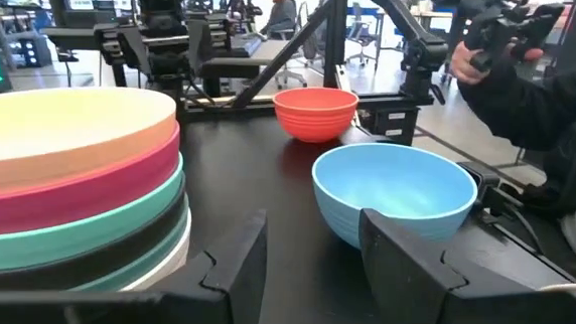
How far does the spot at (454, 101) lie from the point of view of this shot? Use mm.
3900
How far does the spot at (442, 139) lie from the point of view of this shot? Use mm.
2806
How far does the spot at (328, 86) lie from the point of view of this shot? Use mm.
744
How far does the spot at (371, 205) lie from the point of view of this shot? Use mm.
367
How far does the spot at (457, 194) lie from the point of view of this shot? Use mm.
305
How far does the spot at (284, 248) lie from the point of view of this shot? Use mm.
328
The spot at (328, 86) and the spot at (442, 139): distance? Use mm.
2404
